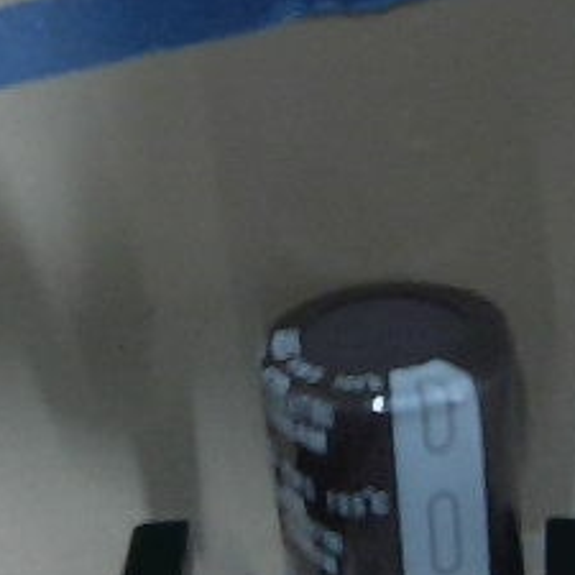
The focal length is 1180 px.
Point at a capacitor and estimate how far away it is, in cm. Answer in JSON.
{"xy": [387, 379], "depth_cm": 13.0}
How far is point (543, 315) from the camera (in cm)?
15.5
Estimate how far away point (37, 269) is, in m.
0.157
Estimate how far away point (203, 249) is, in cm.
15.5
